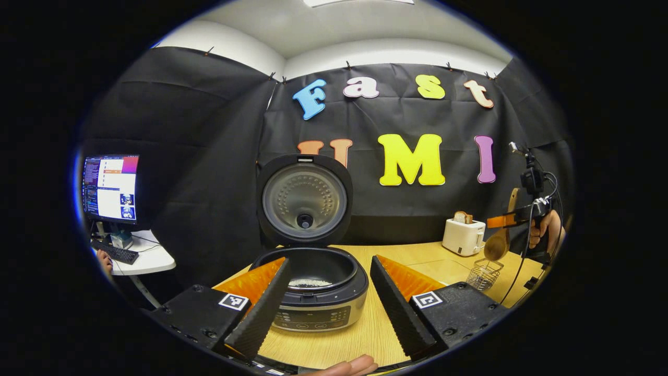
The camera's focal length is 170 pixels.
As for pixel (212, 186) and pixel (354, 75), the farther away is pixel (354, 75).
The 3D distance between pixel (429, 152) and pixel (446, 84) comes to 56.3 centimeters.
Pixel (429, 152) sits 69.3 centimeters from the camera.
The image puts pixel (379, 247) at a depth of 74.2 centimeters.
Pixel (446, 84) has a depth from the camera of 62.4 centimeters.
